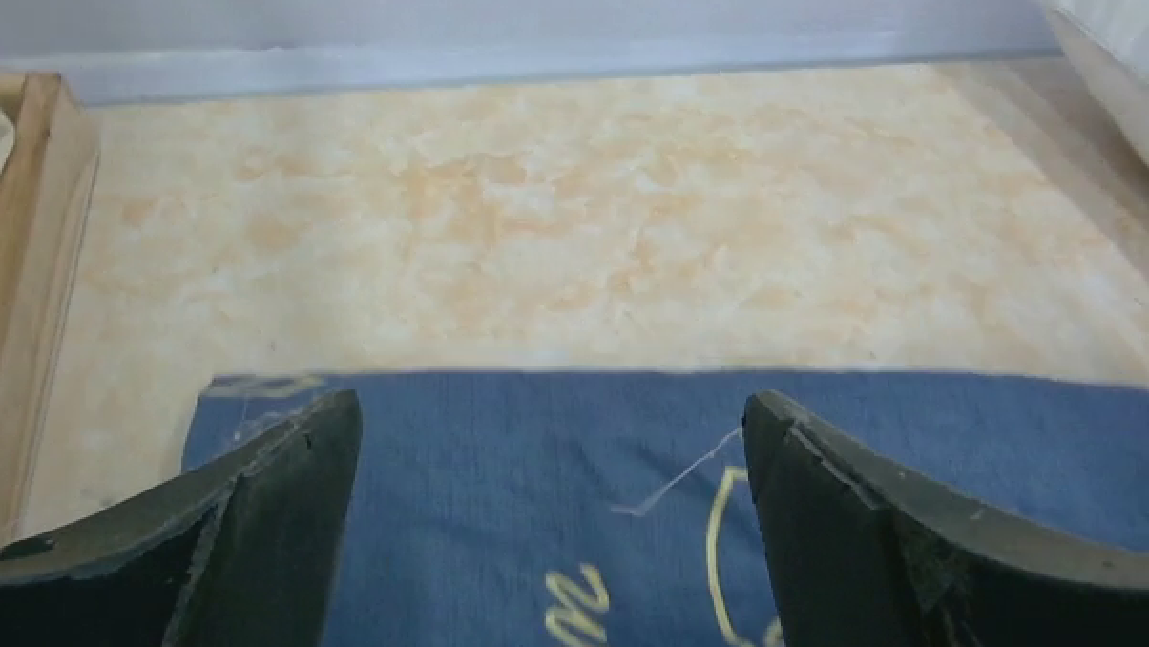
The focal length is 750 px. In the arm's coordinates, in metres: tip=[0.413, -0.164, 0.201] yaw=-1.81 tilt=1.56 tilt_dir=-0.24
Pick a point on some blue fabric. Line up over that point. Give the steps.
Blue fabric: pixel (493, 571)
Spot straight below the gripper: (508, 638)
Error right in the picture ≈ -0.008 m
Error up in the picture ≈ 0.023 m
Picture right, in the arm's axes = (cos(yaw), sin(yaw)) = (cos(-1.81), sin(-1.81)) = (-0.237, -0.972)
Picture up, in the arm's axes = (-sin(yaw), cos(yaw)) = (0.972, -0.237)
Move = error right × picture right + error up × picture up = -0.008 × (-0.237, -0.972) + 0.023 × (0.972, -0.237) = (0.024, 0.002) m
Target = tip + move = (0.413, -0.164) + (0.024, 0.002) = (0.437, -0.162) m
Distance to move = √(0.024² + 0.002²) = 0.024 m
Lined up to begin with (within 0.02 m)? 0.024 ≥ 0.02, so no
